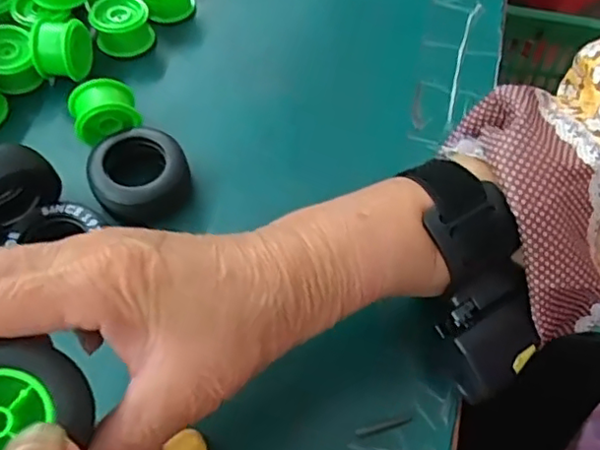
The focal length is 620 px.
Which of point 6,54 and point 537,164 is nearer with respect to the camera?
point 537,164

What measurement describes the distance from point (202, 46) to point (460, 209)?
0.238m

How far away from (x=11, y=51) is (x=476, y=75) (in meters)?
0.272

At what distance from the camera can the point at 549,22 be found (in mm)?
830

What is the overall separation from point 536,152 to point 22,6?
0.310m

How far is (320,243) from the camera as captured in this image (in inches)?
9.05

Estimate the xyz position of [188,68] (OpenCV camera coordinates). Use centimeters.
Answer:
(-6.9, -9.8, 40.1)

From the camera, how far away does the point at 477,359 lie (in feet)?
0.818

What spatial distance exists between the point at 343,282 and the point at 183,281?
0.190ft

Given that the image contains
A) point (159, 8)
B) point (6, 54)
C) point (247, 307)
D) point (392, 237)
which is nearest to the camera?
point (247, 307)

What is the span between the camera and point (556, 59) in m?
0.877

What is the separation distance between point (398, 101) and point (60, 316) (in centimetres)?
24.2

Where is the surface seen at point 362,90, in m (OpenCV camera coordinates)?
(0.038, -0.082, 0.377)

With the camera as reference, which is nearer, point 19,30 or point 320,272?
point 320,272

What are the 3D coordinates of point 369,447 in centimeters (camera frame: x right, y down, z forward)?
(3.1, 9.7, 26.5)

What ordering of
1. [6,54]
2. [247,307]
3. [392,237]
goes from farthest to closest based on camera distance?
1. [6,54]
2. [392,237]
3. [247,307]

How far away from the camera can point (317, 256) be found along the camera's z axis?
22.7 centimetres

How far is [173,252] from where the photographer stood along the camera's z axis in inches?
8.34

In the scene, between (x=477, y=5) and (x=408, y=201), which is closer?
(x=408, y=201)

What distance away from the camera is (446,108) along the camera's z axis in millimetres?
371

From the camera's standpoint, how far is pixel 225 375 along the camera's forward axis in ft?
0.680

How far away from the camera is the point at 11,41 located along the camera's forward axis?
1.223 ft

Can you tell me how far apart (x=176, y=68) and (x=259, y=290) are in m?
0.233
